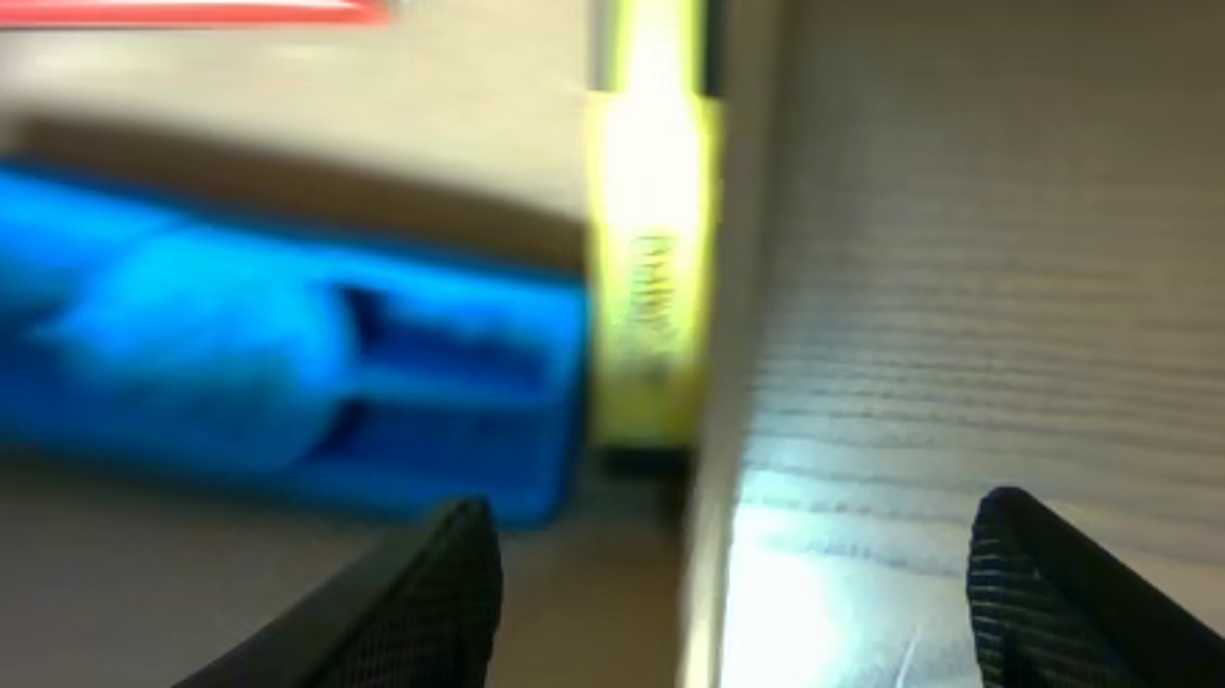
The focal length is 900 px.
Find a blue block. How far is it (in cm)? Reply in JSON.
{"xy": [194, 342], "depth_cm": 17.9}
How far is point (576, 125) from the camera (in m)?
0.201
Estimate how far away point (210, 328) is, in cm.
17.9
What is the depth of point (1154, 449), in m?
0.208
